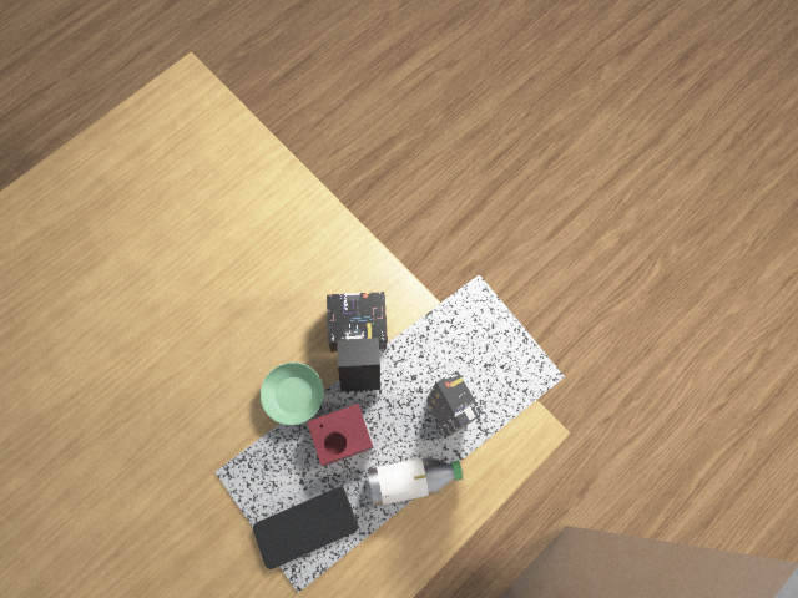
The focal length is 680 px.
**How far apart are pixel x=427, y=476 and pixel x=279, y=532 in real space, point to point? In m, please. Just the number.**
0.25

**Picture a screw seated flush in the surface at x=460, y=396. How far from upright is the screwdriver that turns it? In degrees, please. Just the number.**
0

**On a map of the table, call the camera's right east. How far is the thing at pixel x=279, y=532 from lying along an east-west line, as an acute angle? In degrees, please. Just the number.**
23

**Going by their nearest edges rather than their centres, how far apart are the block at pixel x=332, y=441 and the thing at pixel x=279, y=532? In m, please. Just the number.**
0.04

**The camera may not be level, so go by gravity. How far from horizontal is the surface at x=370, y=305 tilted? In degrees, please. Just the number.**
0

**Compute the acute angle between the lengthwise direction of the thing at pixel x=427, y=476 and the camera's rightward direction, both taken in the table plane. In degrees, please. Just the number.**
11

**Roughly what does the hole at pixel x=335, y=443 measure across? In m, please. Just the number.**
0.04

